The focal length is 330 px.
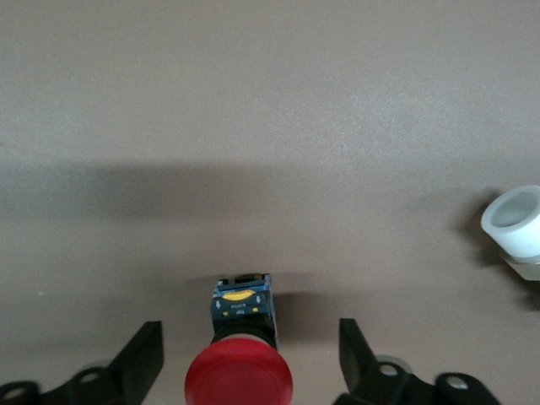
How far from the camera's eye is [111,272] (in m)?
0.186

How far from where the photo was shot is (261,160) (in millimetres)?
181

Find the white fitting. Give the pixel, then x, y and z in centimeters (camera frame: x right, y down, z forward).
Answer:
(514, 224), at (12.0, 0.9, 16.0)

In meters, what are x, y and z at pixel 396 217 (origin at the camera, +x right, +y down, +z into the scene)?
(0.072, 0.006, 0.190)

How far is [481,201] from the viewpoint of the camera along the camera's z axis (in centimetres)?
19.1

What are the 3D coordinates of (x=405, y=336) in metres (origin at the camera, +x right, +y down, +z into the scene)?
(0.082, 0.080, 0.201)

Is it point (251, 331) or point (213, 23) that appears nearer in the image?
point (251, 331)

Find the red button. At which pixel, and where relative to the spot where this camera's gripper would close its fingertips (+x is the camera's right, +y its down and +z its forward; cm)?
(240,380), offset (-0.1, 0.0, -4.9)

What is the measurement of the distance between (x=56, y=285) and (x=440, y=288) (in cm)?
22.6

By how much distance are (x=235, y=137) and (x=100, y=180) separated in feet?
0.255

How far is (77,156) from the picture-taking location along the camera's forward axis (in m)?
0.176

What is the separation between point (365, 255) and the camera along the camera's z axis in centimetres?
19.2

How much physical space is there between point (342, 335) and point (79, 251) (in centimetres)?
14.9

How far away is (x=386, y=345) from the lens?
0.201 metres

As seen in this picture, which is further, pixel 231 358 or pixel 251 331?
pixel 251 331

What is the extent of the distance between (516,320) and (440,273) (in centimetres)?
6.1

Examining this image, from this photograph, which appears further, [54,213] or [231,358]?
[54,213]

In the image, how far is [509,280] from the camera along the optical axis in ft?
0.652

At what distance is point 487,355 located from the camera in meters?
0.205
